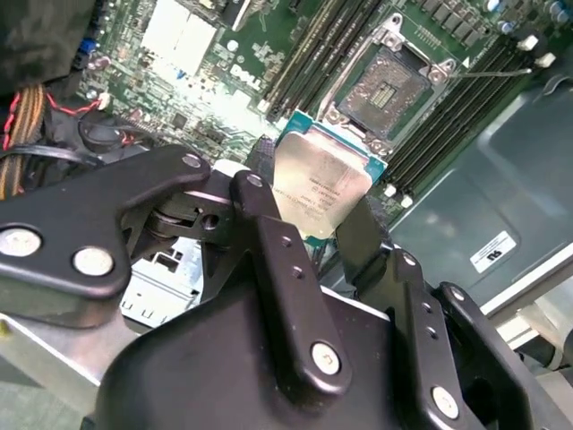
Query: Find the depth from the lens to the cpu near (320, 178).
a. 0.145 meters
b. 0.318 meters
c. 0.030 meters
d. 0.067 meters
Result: a. 0.145 meters
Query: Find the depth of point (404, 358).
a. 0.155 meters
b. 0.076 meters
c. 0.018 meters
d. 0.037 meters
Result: b. 0.076 meters
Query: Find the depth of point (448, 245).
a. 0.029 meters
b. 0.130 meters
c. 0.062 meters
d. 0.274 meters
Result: d. 0.274 meters
